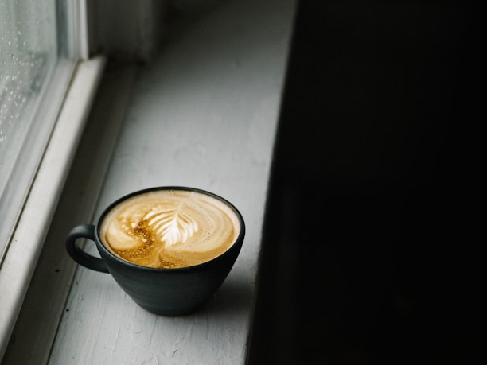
What would you say the width of the black ceramic cup at (160, 280) is?
A. 3 in
B. 6 in
C. 2 in
D. 4 in
D
how long is the cup rim at (167, 269)
A. 4 in
B. 2 in
C. 1 in
D. 3 in
A
Does the cappuccino cup at (165, 246) have a width larger than 1.9 in?
A. No
B. Yes
B
